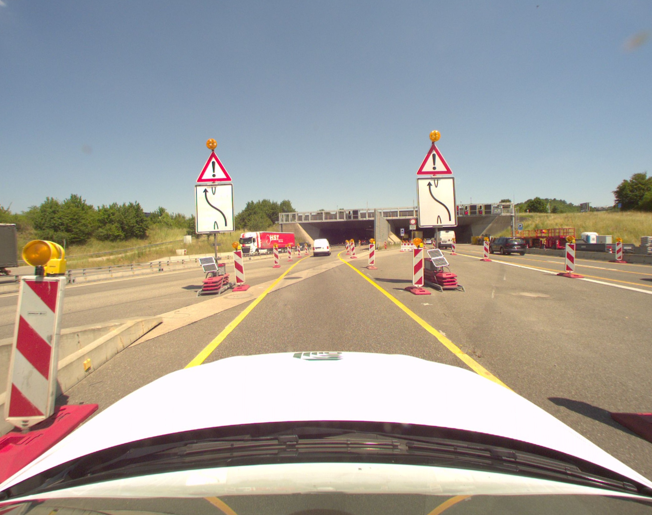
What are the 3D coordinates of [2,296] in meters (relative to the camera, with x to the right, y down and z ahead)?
(-13.95, 1.67, 12.45)

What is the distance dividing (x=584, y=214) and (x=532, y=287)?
2925 inches

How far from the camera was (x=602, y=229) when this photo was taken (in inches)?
1783

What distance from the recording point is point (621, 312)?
6229mm

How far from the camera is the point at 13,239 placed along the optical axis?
19.5 m

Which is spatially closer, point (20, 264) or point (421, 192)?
point (421, 192)

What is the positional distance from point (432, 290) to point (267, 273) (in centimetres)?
839

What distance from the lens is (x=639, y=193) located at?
69954mm

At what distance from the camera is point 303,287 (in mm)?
9652

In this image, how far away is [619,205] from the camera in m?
71.7

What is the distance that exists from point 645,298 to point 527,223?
241 ft

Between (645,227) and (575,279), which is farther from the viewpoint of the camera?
(645,227)

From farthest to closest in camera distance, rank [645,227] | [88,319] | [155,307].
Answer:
[645,227]
[155,307]
[88,319]

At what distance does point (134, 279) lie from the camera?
17.7 metres

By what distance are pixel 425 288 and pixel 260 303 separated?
4.79 m

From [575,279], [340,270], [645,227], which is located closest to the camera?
[575,279]

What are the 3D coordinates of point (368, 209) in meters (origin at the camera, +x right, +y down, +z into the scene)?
(10.05, -11.59, 73.33)

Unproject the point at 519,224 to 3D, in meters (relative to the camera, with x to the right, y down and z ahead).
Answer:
(40.07, -6.99, 64.07)

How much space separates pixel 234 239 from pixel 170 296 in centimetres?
5753

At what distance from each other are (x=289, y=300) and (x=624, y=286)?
1021 centimetres

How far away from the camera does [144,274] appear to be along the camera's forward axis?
2053 cm

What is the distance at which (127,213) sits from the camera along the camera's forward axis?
56664mm

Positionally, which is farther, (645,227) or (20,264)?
(645,227)
